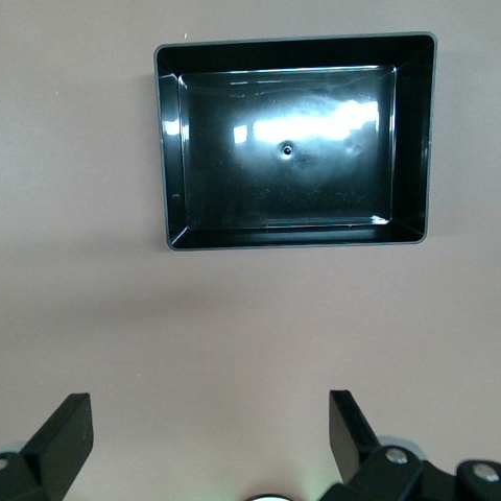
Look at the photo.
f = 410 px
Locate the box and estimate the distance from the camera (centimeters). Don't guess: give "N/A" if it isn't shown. column 169, row 146, 54.3 centimeters
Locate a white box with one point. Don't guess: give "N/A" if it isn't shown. N/A
